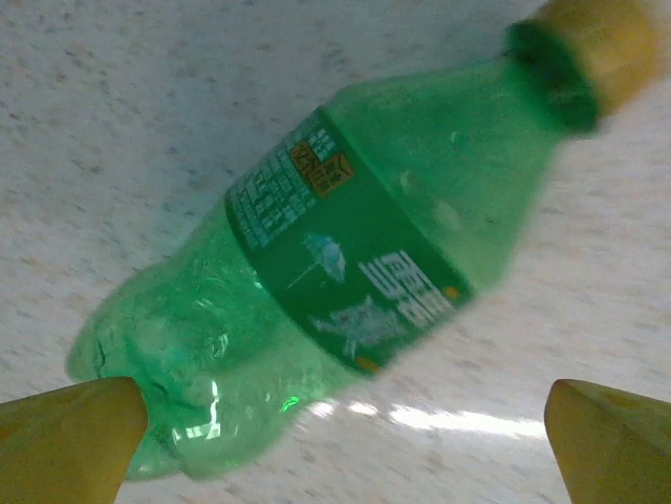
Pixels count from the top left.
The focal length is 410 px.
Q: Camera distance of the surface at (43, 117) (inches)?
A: 5.6
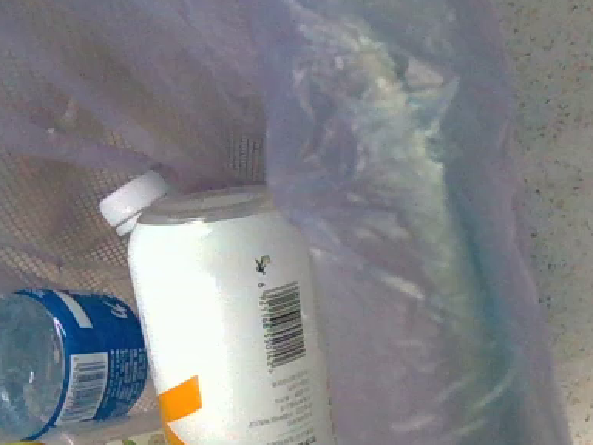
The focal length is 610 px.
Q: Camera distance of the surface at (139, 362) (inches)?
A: 10.7
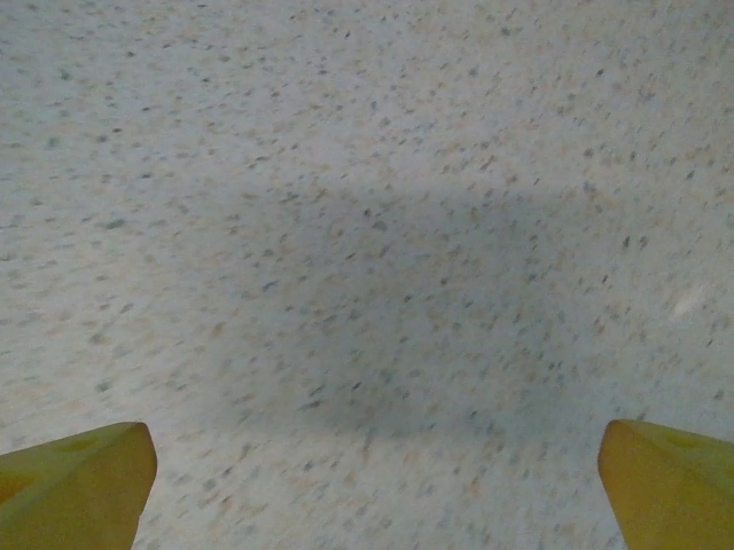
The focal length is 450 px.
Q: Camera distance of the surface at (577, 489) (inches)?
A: 5.8
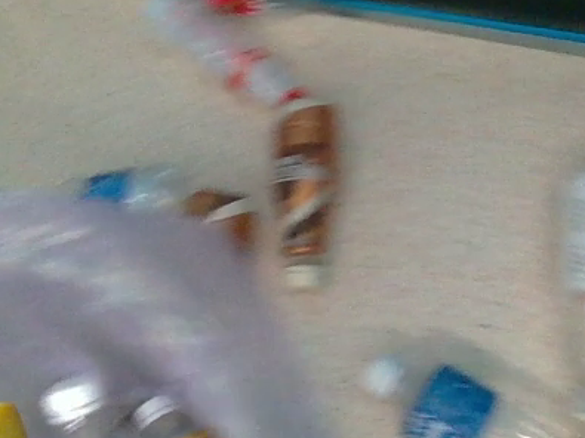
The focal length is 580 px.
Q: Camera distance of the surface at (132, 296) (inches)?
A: 8.5
